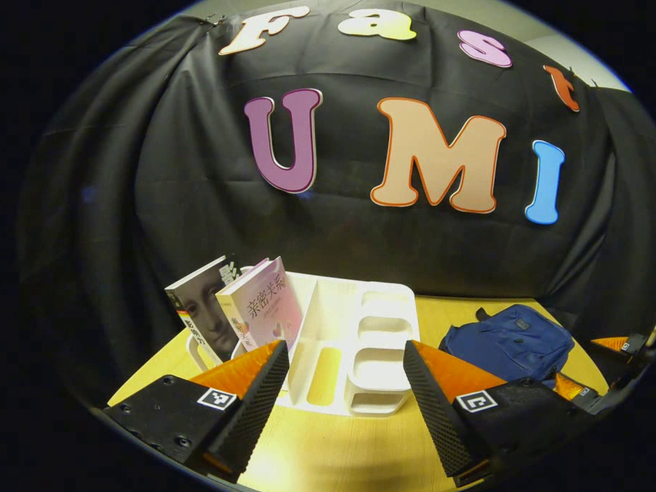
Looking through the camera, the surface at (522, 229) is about 486 mm away.
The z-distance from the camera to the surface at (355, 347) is 281 mm.
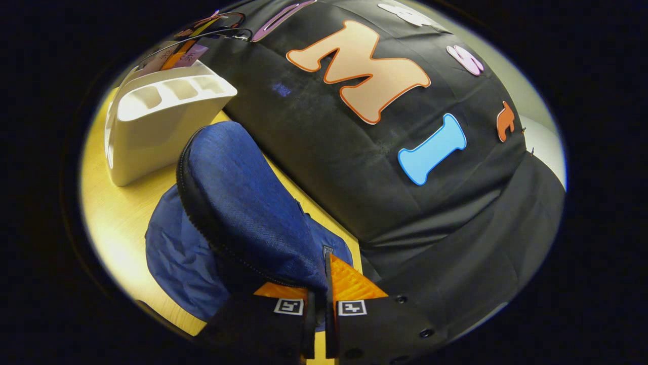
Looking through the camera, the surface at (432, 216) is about 552 mm away.
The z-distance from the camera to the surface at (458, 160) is 440 mm.
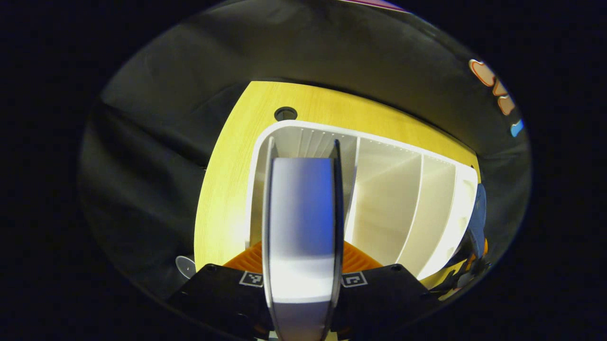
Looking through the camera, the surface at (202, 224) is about 240 mm away.
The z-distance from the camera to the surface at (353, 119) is 339 mm.
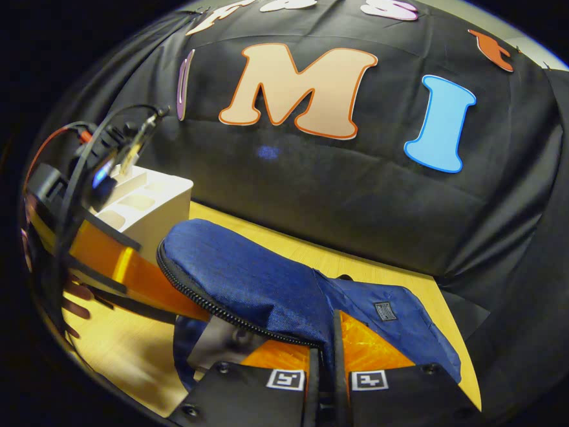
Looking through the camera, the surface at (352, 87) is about 393 mm away.
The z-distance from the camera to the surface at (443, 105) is 328 mm.
